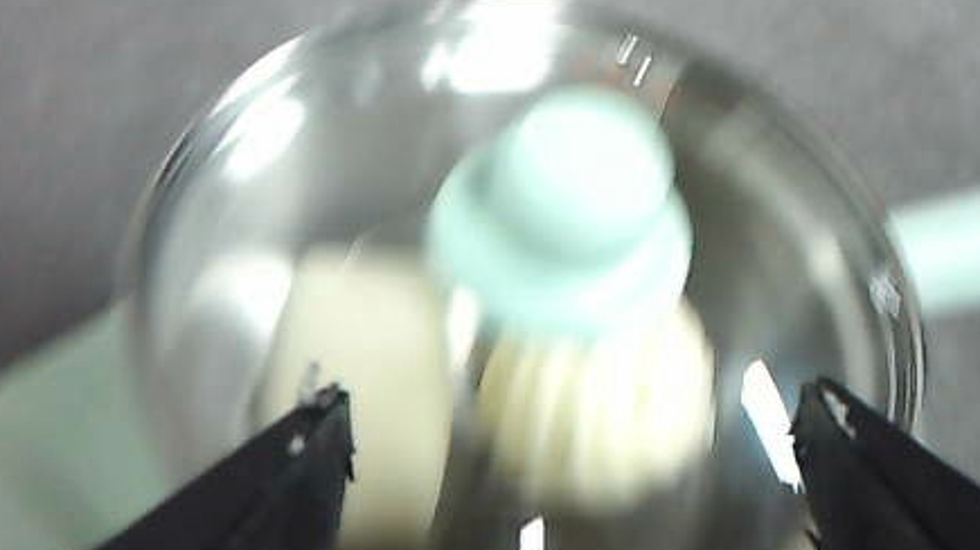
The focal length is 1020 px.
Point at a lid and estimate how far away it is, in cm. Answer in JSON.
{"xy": [573, 264], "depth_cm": 17.9}
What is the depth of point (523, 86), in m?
0.254
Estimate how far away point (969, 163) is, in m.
0.455
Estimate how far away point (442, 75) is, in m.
0.243
